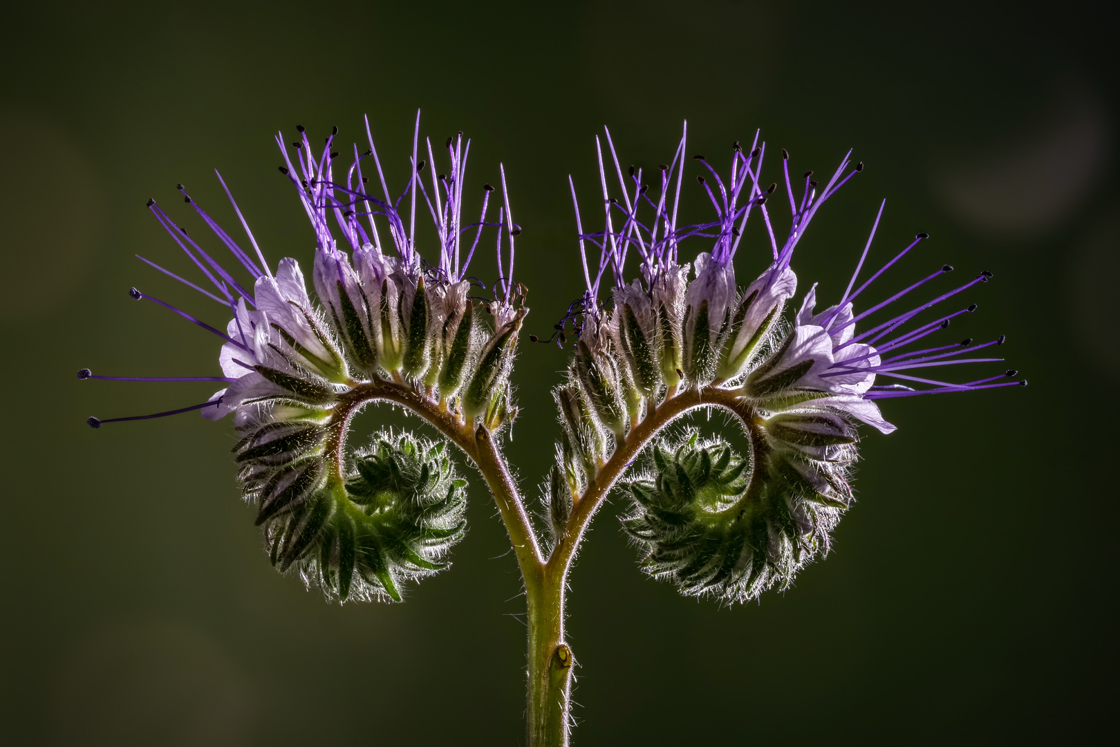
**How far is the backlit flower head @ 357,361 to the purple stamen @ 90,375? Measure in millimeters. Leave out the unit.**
21

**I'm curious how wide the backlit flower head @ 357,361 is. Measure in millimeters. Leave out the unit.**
29

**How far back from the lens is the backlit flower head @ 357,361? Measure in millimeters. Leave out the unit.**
81

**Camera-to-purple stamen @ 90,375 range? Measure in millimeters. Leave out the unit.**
87

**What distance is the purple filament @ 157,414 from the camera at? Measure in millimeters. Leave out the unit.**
81

